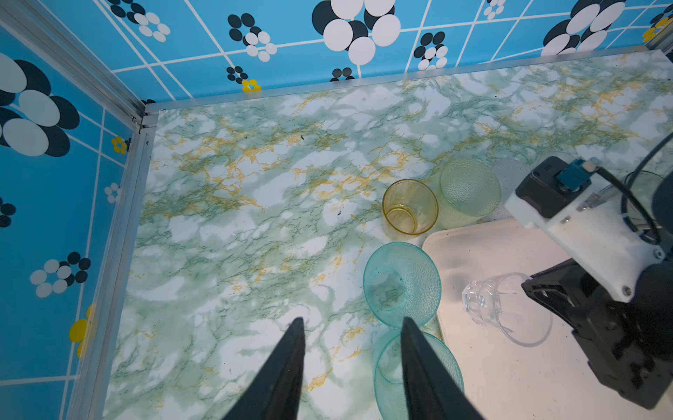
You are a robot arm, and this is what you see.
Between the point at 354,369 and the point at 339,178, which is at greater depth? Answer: the point at 339,178
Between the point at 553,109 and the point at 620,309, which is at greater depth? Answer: the point at 553,109
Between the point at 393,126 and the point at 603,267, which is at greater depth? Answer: the point at 393,126
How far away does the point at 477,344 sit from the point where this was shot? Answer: approximately 0.316 meters
